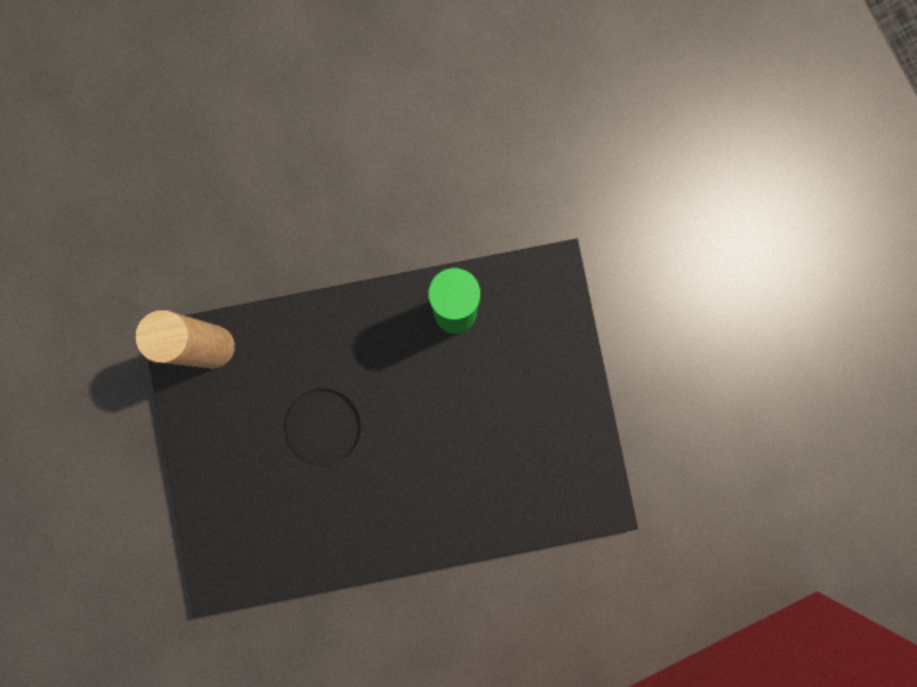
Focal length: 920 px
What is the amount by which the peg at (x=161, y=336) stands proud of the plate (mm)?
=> 66 millimeters.
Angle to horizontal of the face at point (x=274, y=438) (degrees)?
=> 0 degrees.
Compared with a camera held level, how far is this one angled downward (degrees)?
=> 87 degrees.
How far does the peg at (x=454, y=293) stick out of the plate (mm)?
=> 70 millimeters.
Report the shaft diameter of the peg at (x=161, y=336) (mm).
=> 18 millimeters.
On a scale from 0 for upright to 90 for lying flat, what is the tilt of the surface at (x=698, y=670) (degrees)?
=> 0 degrees.
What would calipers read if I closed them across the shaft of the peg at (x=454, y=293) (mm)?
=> 18 millimeters.
